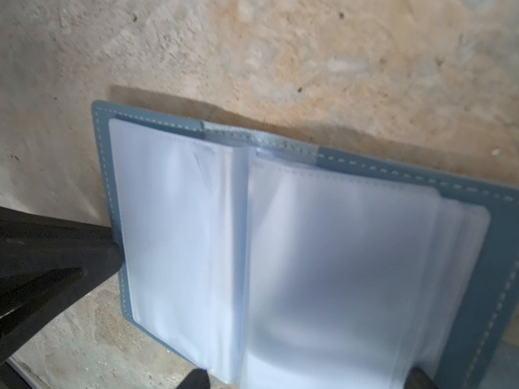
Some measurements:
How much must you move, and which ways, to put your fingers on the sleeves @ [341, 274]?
0.5 inches right, 1.2 inches up and 0.5 inches forward to reach the sleeves @ [341, 274].
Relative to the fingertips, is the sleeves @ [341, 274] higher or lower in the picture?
The sleeves @ [341, 274] is higher in the picture.
